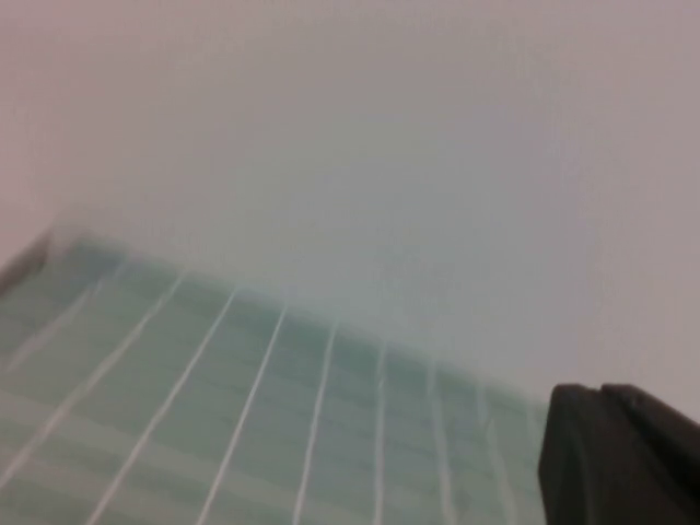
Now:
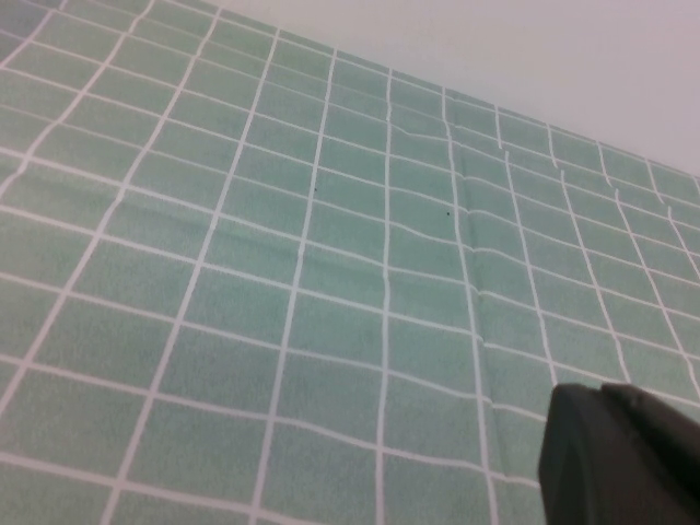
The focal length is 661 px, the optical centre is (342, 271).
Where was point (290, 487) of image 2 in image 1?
out of view
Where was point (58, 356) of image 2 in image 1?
out of view
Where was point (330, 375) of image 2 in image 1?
out of view
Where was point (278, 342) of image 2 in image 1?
out of view
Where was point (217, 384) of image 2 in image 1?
out of view
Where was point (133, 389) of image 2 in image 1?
out of view
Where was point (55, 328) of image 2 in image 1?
out of view
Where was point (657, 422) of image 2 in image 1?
on the gripper
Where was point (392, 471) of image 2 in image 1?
out of view
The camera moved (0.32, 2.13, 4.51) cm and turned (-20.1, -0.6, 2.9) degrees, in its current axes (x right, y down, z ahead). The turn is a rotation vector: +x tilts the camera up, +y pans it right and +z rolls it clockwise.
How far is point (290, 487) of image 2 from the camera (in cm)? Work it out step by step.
Match in image 1: out of view, so can't triangulate
Depth by eye: about 28.7 cm
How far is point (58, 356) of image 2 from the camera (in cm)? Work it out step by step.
Match in image 1: out of view, so can't triangulate
Depth by eye: about 29.7 cm
